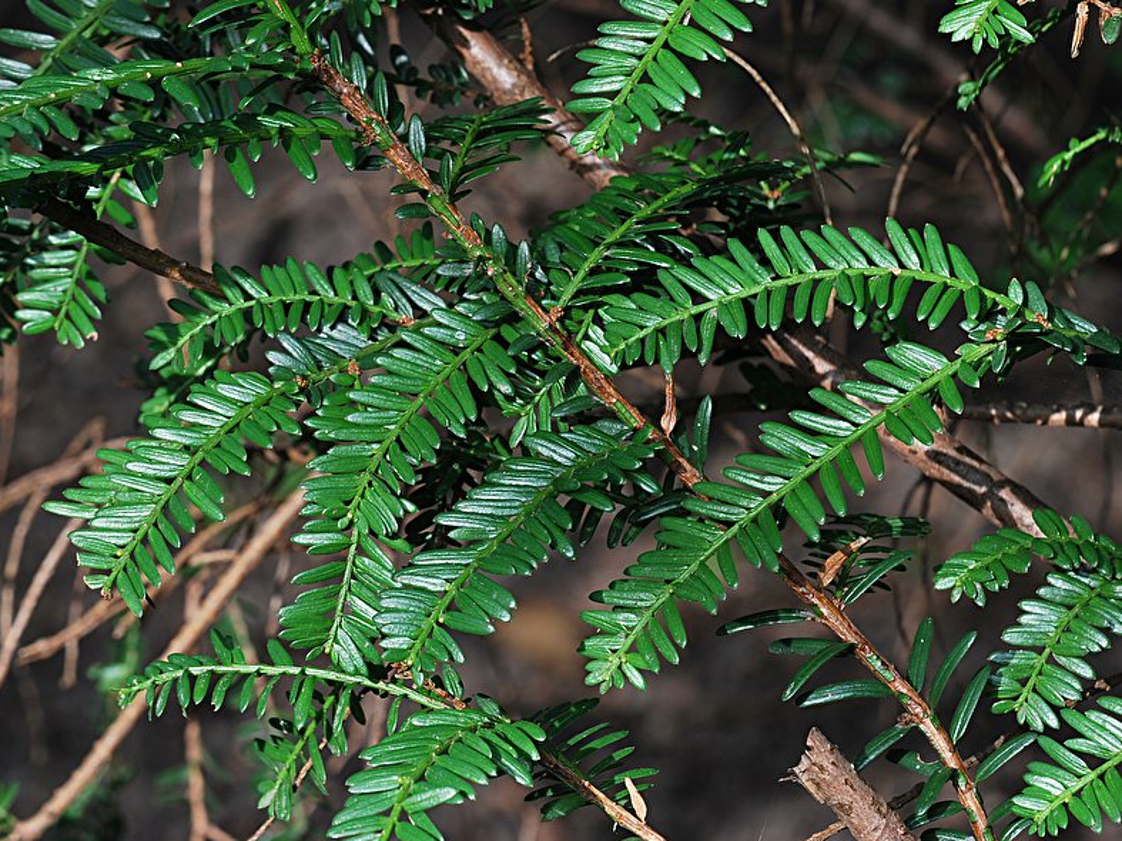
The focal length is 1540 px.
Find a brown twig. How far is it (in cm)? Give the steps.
Pixel: (787, 347)
Edges: (428, 22), (1035, 530)
Size in pixels = sqrt((1035 - 428)^2 + (530 - 22)^2) = 792 px
Real size ≈ 12.5 cm
Distance = focal length * real size / size in pixels = 1540 * 12.5 / 792 = 24.3 cm
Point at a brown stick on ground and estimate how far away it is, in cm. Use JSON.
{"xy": [177, 645], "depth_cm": 32.3}
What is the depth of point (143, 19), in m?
0.234
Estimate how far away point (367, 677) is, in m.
0.202
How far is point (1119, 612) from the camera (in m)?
0.204
